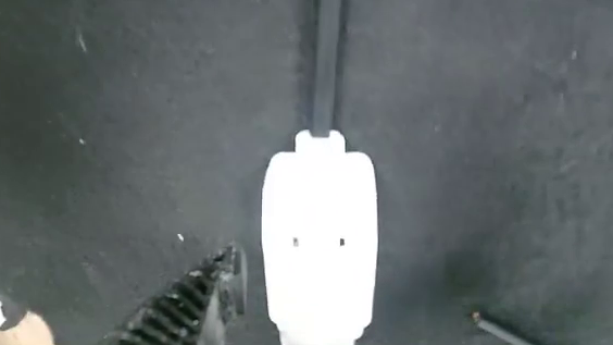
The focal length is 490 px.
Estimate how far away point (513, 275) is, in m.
0.15
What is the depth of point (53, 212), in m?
0.15
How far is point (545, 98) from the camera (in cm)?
12.4
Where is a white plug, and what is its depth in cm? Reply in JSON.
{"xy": [321, 193], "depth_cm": 12.8}
